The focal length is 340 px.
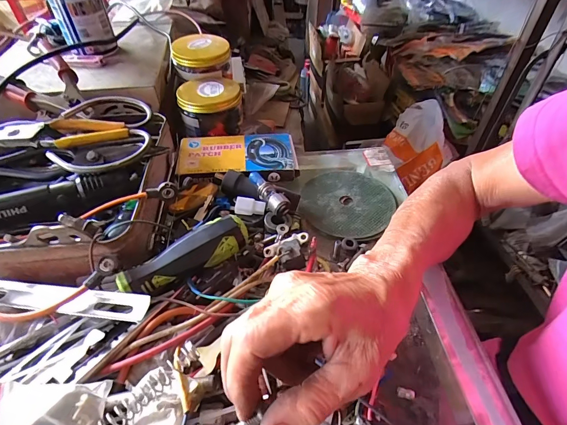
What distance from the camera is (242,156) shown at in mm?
406

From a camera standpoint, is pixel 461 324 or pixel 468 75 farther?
pixel 468 75

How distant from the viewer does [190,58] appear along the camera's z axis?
470 mm

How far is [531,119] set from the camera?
10.21 inches

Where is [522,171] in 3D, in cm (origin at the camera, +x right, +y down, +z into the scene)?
(18.9, -3.2, 26.9)

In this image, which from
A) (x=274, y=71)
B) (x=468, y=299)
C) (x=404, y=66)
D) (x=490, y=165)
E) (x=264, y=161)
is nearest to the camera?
(x=490, y=165)

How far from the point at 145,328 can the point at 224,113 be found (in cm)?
29.2

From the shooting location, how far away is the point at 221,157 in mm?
409

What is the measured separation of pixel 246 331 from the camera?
170mm

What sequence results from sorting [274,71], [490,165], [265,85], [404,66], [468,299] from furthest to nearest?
[404,66], [468,299], [274,71], [265,85], [490,165]

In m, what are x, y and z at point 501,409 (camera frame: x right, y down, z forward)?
(0.156, 0.142, 0.244)

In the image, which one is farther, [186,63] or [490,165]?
[186,63]

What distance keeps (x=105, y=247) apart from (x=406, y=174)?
3.540 ft

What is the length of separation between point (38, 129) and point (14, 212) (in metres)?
0.096

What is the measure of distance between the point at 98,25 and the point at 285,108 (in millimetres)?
378

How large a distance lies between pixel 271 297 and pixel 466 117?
108.9 centimetres

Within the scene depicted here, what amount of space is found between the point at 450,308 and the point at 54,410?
29.8 centimetres

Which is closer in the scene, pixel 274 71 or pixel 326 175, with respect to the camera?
pixel 326 175

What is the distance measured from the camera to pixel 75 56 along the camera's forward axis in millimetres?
485

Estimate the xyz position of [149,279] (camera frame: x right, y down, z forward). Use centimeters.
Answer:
(-10.4, 5.2, 26.2)

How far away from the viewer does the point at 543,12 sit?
76.6 cm

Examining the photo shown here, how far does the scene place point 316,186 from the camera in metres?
0.395

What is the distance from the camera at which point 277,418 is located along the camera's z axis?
0.566ft
